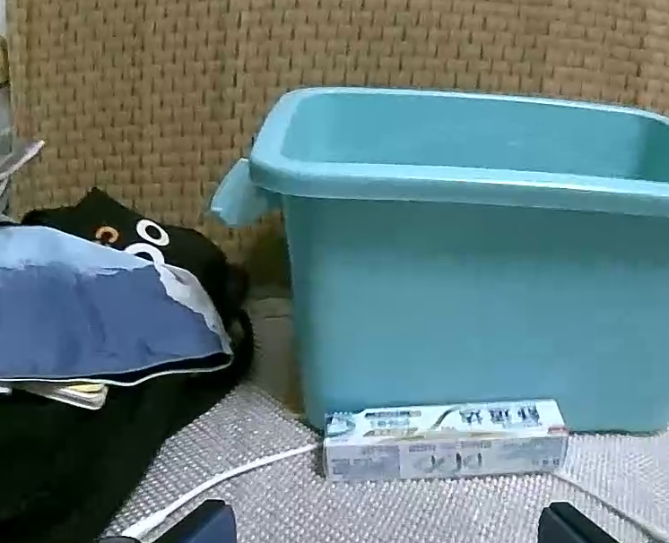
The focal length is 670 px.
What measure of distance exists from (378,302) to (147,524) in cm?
14.8

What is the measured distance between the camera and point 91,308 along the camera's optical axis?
1.219ft

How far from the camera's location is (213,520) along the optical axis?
0.388ft

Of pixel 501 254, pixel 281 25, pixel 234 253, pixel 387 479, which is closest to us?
pixel 501 254

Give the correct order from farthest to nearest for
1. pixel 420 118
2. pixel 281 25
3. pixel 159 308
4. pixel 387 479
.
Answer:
1. pixel 281 25
2. pixel 420 118
3. pixel 159 308
4. pixel 387 479

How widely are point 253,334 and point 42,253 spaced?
0.147 metres

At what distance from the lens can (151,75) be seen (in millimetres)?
512

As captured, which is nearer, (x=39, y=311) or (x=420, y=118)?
(x=39, y=311)

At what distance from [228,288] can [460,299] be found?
20.5 cm

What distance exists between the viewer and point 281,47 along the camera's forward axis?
1.660 feet

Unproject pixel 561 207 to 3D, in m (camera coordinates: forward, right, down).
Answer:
(0.270, 0.095, -0.028)

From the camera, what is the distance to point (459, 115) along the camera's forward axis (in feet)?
1.397

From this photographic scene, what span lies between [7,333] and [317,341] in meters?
0.165

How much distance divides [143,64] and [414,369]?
0.342 metres

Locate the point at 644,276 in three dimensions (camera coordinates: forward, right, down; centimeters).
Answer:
(29.9, 14.8, 0.0)

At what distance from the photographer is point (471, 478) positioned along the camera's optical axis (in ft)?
1.051

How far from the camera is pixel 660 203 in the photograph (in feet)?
0.876

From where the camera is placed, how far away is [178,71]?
512 millimetres

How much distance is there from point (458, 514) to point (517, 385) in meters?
0.076

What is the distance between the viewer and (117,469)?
30.9 cm

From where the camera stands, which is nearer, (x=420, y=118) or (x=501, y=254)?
(x=501, y=254)

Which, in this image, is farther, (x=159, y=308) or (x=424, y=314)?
(x=159, y=308)

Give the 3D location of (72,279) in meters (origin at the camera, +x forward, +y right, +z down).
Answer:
(0.383, -0.157, 0.002)
